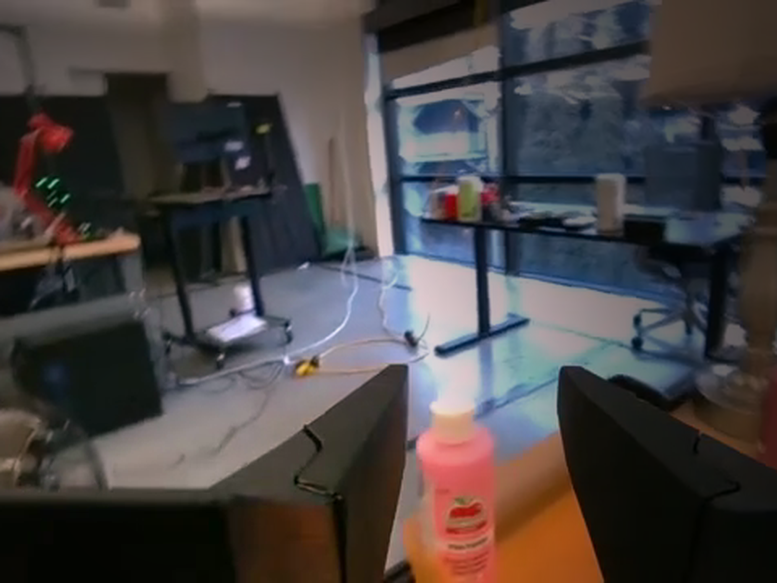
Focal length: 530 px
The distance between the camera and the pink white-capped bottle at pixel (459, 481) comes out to 0.331 metres.
